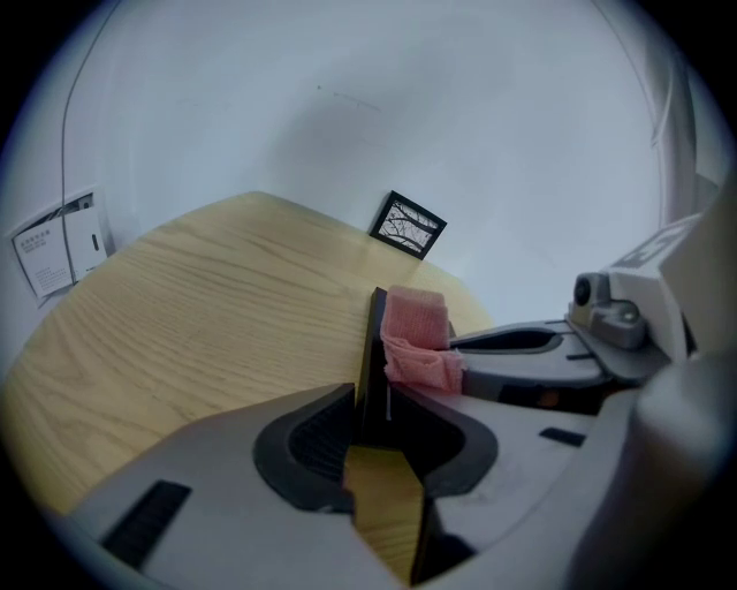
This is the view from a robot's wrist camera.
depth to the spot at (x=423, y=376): 9.8 cm.
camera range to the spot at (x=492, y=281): 48.0 cm.
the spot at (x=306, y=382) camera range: 10.0 cm.
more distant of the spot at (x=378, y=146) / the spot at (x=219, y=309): The spot at (x=378, y=146).
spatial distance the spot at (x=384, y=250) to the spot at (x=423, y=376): 28.4 cm.
